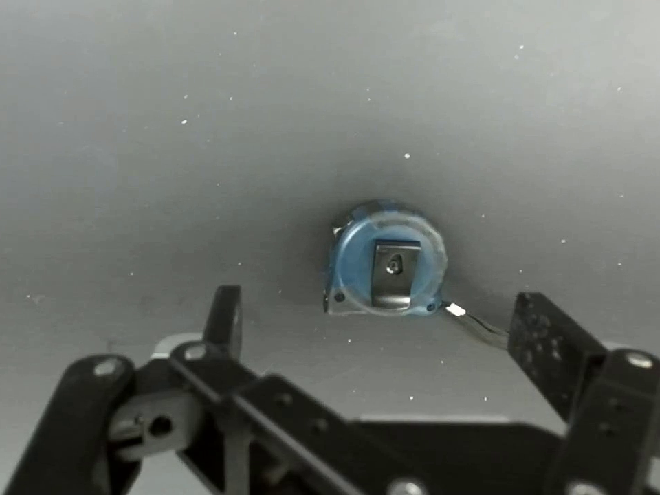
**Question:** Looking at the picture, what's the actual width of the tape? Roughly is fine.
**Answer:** 2 in

